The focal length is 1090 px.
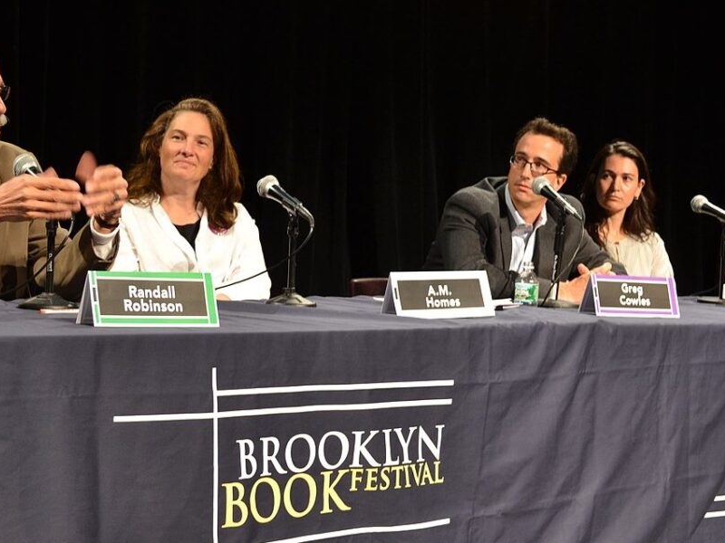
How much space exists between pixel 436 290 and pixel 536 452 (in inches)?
14.2

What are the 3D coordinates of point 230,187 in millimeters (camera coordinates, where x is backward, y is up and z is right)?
(-3018, 232, -365)

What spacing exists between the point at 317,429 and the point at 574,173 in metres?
3.66

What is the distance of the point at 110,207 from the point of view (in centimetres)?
208

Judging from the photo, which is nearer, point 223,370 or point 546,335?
point 223,370

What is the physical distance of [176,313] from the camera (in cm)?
171

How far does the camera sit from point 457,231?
3048mm

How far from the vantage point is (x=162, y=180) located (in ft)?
9.77

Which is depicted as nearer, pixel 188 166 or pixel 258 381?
pixel 258 381

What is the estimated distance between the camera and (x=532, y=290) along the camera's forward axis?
8.41 ft

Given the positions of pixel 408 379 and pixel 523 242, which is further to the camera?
pixel 523 242

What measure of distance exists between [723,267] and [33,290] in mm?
1832

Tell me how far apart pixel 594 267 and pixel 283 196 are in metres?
1.27

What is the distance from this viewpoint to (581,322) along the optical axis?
211cm

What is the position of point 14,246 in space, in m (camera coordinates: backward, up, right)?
(-2.35, 0.05, -0.75)

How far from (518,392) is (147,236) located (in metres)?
1.26

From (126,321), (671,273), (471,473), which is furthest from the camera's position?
(671,273)

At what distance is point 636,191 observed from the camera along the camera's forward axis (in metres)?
3.70

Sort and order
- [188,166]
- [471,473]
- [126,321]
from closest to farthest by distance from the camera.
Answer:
1. [126,321]
2. [471,473]
3. [188,166]

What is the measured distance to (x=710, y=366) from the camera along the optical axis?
2.27m

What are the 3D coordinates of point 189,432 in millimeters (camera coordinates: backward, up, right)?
(-1637, -242, -259)

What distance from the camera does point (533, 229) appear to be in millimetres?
3176

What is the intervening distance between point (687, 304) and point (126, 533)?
5.91 feet
